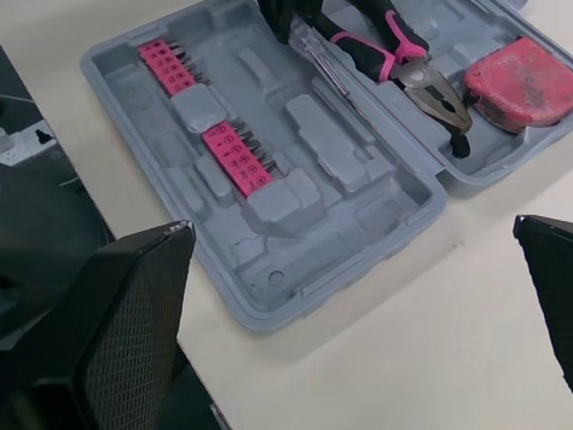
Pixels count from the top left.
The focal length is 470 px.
> Distance, the open grey plastic tool case @ 282,296 to pixel 533,185, in cm?
I get 15.7 cm.
> Distance, the pink tape measure @ 520,77 to pixel 461,408, in cm?
I get 18.5 cm.
> Distance, pixel 407,46 to pixel 235,371, in cm?
I get 20.9 cm.
> Distance, pixel 416,51 to pixel 387,423, in cm?
I get 20.7 cm.
> camera to the open grey plastic tool case @ 282,296 distance pls
Use cm.
The open grey plastic tool case @ 282,296 sits about 23.0 cm away.
> Work out how far the pink tape measure @ 520,77 is from the camera's viewpoint. Use cm.
It's about 26.8 cm away.
> If I'm looking through this camera, how far away is pixel 407,46, in cm?
Maybe 28.3 cm.
> Which one is closer up, pixel 461,408 or pixel 123,376?
The closer one is pixel 123,376.
